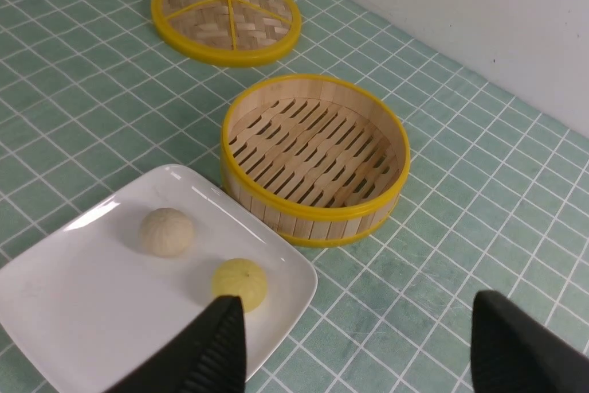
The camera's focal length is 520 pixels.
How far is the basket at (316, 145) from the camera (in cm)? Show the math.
True size ≈ 22.5 cm
Opposite edges: (232, 103), (392, 208)
Size in the image = √((392 - 232)² + (208 - 103)²) = 191 px
Depth = focal length × true size / size in the image = 520 × 22.5 / 191 = 61.3 cm
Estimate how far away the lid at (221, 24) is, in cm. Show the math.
True size ≈ 21.9 cm
Opposite edges: (154, 24), (301, 24)
Size in the image = 301 - 154 = 147 px
Depth = focal length × true size / size in the image = 520 × 21.9 / 147 = 77.5 cm
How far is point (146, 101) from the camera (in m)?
0.680
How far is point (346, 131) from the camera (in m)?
0.682
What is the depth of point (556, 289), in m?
0.619
